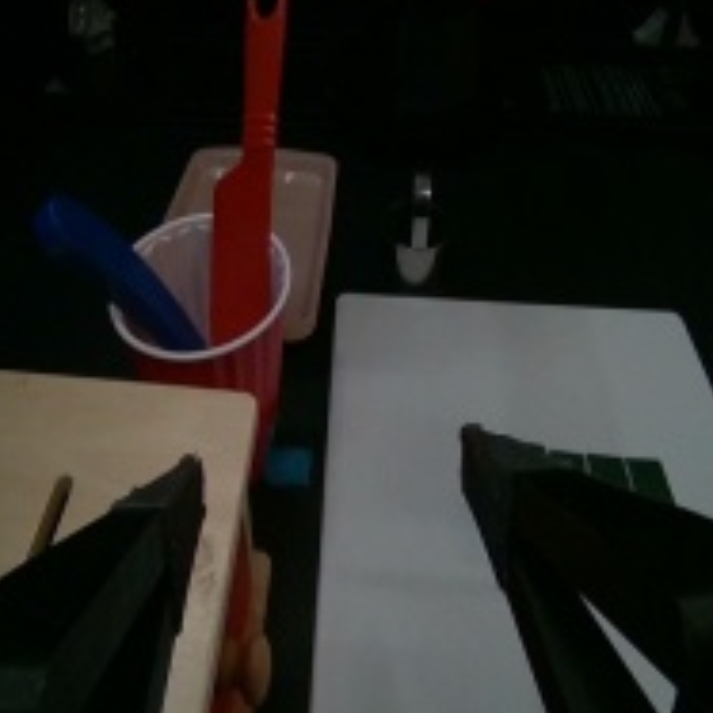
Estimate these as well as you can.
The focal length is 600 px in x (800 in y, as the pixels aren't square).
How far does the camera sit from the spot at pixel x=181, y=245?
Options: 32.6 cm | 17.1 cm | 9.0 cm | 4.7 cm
32.6 cm
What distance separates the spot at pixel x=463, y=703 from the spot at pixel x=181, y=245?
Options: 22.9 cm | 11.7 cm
22.9 cm
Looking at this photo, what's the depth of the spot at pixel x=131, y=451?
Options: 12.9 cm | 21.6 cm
21.6 cm
